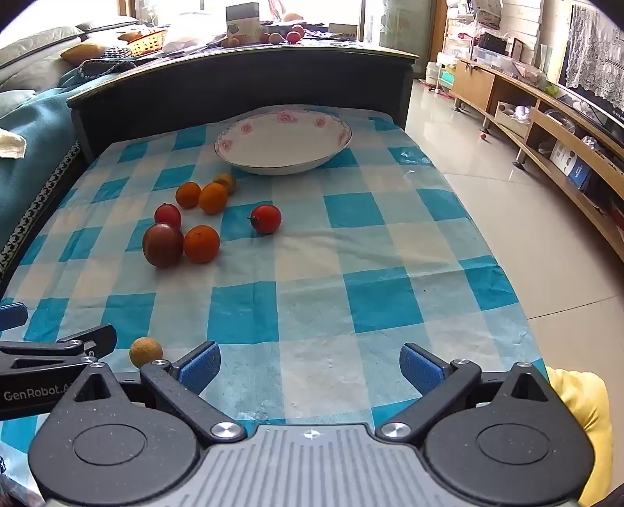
### Looking from the camera, on which side of the brownish-green fruit seen at (163, 241) would you fail to find the red tomato seen at (265, 218), right or left?
left

### If you reflected this image in a mirror held along its bottom edge, would the reflection show the dark red fruit seen at (167, 213) to the right or left of the red tomato seen at (265, 218)?
left

### Does the left side of the frame lie nearer to the brownish-green fruit seen at (163, 241) than the right side does?
yes

